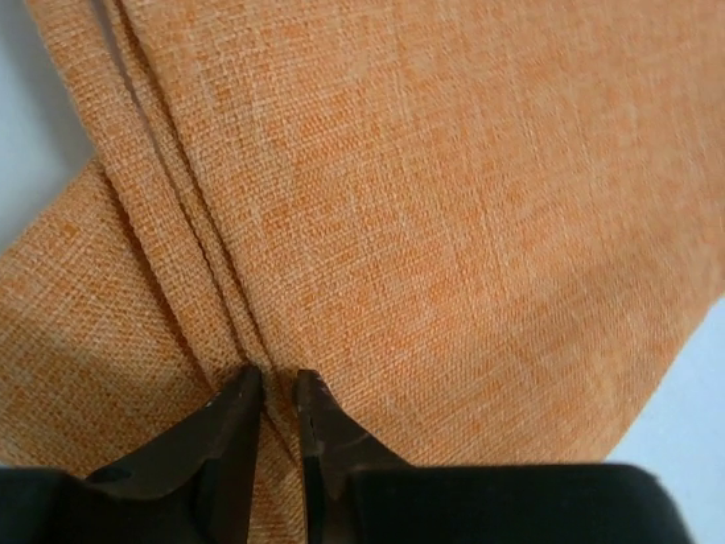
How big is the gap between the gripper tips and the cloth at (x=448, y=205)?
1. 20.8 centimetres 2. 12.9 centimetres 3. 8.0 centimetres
3. 8.0 centimetres
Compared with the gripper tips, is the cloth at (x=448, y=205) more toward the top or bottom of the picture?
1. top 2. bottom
1. top
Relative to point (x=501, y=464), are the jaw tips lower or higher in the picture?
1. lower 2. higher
2. higher
